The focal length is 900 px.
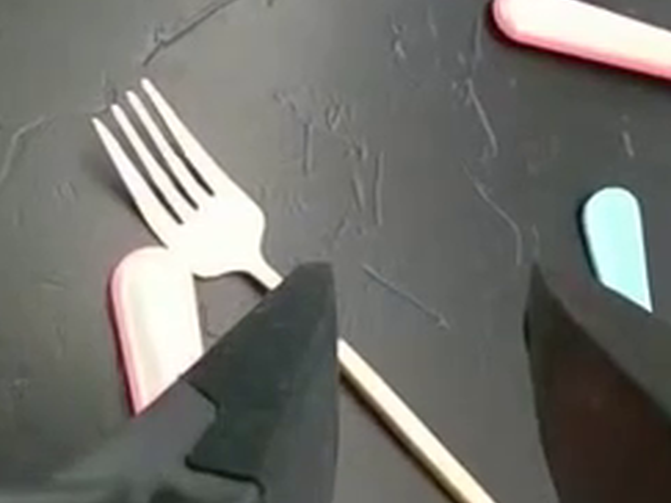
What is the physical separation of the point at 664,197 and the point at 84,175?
0.576 ft

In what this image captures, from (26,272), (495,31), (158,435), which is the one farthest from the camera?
(495,31)

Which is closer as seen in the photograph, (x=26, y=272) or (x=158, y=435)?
(x=158, y=435)

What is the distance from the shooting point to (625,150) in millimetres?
279

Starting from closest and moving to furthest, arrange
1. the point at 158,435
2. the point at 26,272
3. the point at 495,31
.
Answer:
the point at 158,435, the point at 26,272, the point at 495,31

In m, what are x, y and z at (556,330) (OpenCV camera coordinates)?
(0.023, 0.008, 0.093)

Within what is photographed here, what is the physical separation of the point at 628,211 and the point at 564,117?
0.034m

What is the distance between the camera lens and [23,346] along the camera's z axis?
0.682 ft

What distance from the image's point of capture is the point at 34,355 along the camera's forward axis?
0.209 metres

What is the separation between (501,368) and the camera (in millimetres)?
251

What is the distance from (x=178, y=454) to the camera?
65mm

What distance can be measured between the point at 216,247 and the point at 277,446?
0.159 m

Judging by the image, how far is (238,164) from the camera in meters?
0.233

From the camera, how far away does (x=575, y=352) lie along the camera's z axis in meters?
0.088

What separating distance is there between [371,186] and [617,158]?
0.084m

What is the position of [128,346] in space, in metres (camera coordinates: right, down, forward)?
(-0.048, 0.022, 0.213)

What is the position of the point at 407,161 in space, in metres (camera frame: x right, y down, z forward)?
(0.020, -0.025, 0.251)

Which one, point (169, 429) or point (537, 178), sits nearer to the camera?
point (169, 429)

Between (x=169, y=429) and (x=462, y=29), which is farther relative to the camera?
(x=462, y=29)

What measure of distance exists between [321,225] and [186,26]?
2.50 inches

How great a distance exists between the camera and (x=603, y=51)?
10.78 inches

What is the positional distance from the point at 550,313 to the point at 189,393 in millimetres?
41

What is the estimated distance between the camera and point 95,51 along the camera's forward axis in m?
0.224
